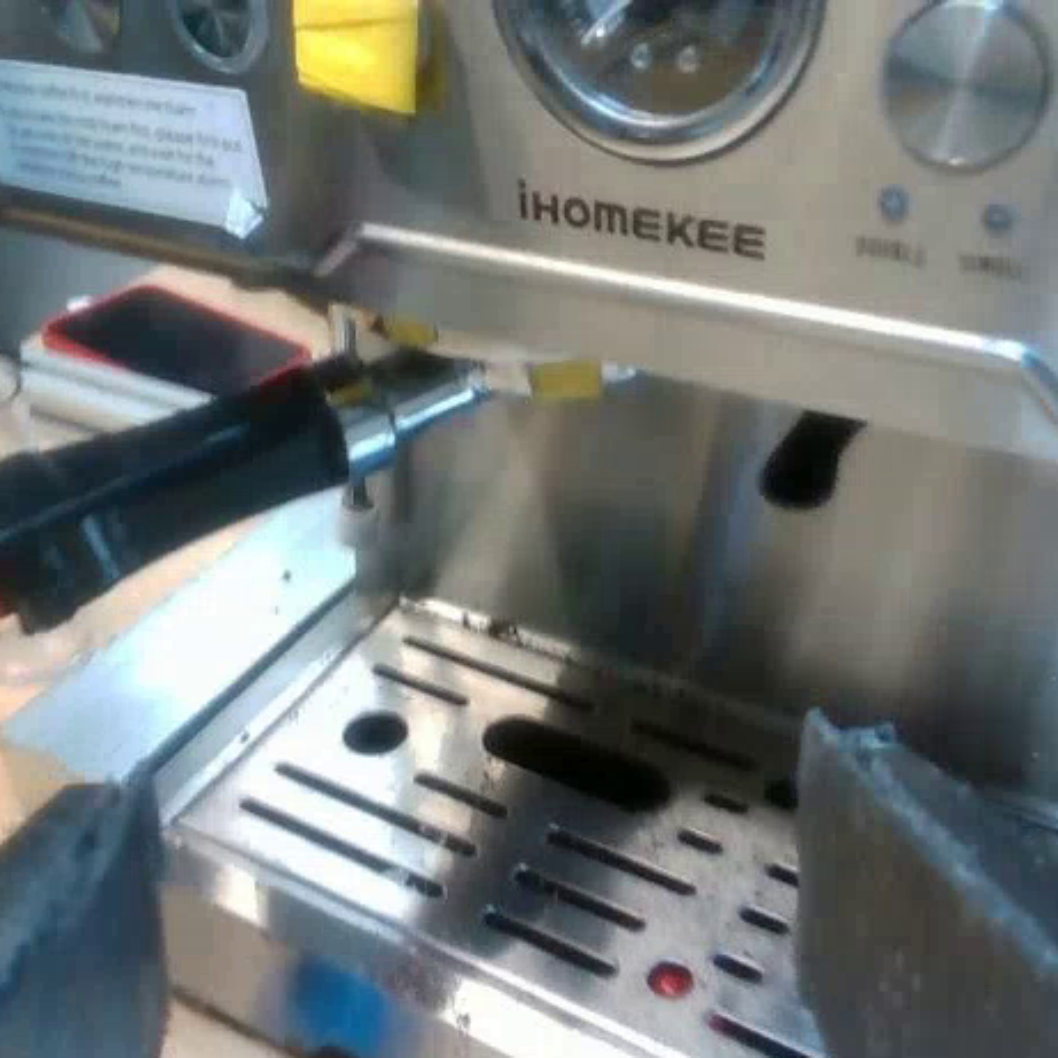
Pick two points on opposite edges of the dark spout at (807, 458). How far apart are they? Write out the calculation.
Physical size ≈ 1.3 cm
Opposite edges: (778, 445), (838, 473)
Apparent size = √((838 − 778)² + (473 − 445)²) = 66 px
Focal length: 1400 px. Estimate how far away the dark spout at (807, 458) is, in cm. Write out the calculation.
Distance = focal length × physical size / apparent size = 1400 × 1.3 / 66 = 27.6 cm
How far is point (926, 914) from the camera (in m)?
0.095
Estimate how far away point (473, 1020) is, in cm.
32.6
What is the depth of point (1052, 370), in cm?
18.3
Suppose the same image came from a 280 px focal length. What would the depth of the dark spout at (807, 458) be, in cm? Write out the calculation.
Distance = focal length × physical size / apparent size = 280 × 1.3 / 66 = 5.5 cm
